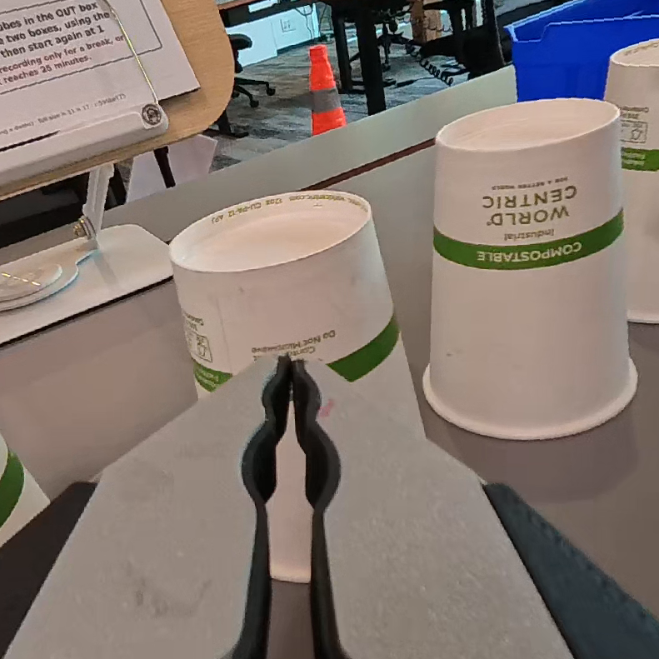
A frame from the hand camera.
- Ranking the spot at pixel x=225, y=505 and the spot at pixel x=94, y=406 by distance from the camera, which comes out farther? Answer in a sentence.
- The spot at pixel x=94, y=406 is further away.
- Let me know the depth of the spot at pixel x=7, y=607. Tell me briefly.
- Somewhere near 71 mm.
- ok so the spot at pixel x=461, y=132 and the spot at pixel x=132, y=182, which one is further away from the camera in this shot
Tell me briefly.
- Looks like the spot at pixel x=132, y=182.
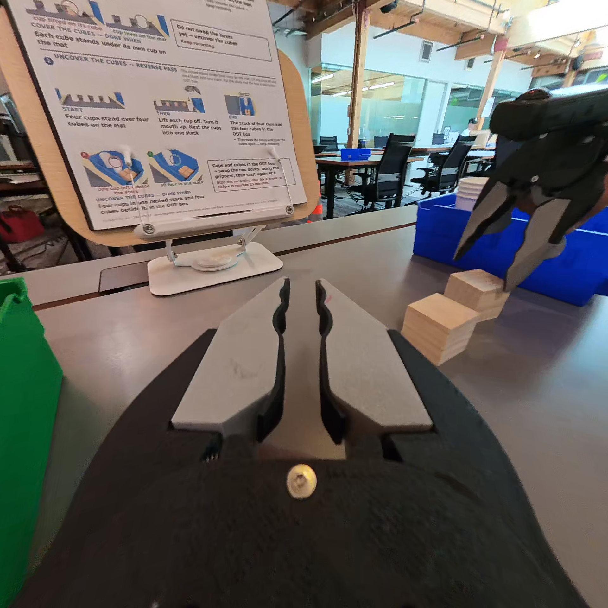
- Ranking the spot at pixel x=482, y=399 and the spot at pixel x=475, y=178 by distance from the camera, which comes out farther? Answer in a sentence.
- The spot at pixel x=475, y=178 is further away.
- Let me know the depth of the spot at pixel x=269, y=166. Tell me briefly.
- Somewhere near 379 mm.
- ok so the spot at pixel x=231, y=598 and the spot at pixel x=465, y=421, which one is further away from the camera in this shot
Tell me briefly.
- Looks like the spot at pixel x=465, y=421.
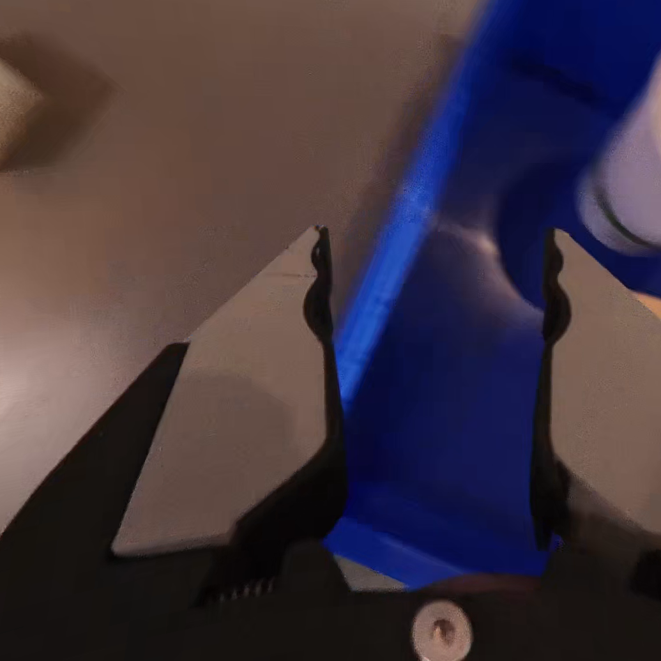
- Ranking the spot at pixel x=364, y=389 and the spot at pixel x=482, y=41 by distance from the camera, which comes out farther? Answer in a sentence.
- The spot at pixel x=364, y=389 is further away.
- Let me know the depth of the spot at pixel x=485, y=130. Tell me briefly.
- Somewhere near 276 mm.
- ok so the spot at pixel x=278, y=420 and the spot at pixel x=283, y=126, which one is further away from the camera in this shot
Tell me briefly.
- Looks like the spot at pixel x=283, y=126.
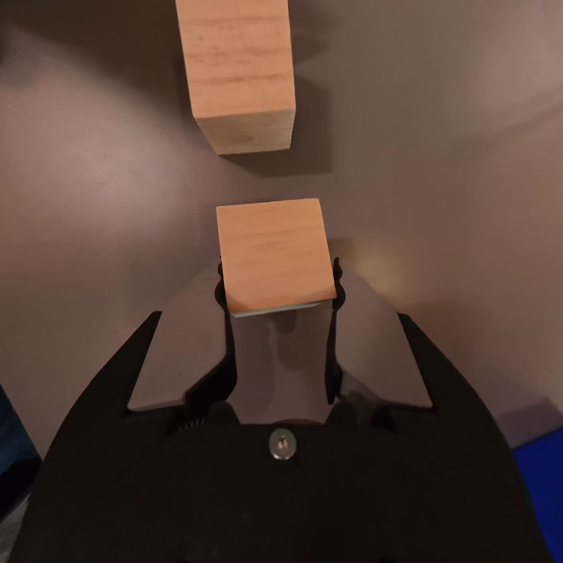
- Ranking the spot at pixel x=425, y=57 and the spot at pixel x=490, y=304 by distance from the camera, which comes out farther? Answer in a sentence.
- The spot at pixel x=490, y=304 is further away.
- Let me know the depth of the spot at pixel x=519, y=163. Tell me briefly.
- Somewhere near 173 mm.
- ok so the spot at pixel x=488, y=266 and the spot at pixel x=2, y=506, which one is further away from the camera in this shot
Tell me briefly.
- Looks like the spot at pixel x=2, y=506.
